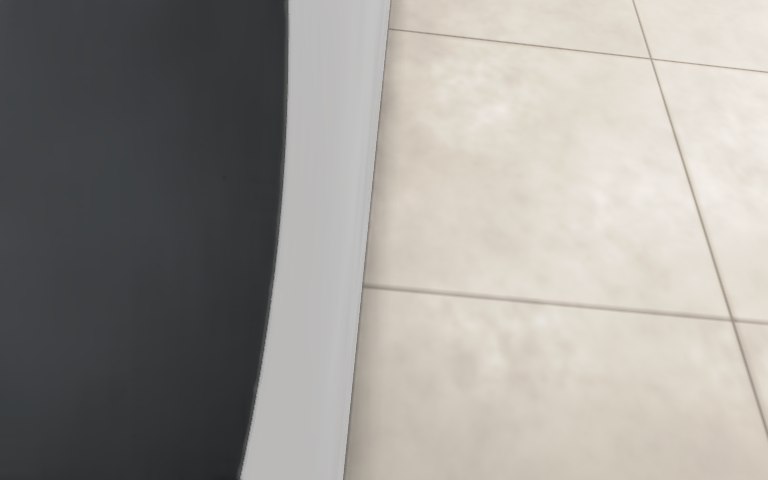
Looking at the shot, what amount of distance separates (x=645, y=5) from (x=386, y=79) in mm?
710

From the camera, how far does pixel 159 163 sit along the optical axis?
0.199 m

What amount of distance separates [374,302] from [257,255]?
0.276m

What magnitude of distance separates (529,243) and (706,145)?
1.523 ft

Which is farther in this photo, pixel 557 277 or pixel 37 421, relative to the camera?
pixel 557 277

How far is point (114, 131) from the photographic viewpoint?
6.42 inches

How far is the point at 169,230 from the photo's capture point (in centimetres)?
21.6

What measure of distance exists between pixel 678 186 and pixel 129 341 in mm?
905

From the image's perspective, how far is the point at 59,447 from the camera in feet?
0.490

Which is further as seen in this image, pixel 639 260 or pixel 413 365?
pixel 639 260

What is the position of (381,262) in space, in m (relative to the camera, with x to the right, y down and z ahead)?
(-0.004, 0.036, 0.664)

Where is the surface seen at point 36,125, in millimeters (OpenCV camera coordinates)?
(-106, -35, 126)

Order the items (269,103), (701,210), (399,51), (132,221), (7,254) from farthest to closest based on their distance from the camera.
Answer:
(399,51) > (701,210) > (269,103) > (132,221) > (7,254)

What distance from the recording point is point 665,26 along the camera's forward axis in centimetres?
98.8

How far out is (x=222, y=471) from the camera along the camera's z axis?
0.347 meters

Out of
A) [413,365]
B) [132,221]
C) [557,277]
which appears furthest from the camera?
[557,277]

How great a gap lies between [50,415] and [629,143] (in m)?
0.936

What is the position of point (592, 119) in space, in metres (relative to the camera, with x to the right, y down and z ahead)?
(0.423, -0.244, 0.837)

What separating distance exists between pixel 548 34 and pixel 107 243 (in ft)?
3.385

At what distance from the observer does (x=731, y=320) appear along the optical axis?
665 mm

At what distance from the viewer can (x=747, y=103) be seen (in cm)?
89.2

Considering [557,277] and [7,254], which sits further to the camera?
[557,277]

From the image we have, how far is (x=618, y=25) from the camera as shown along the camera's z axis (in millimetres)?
977
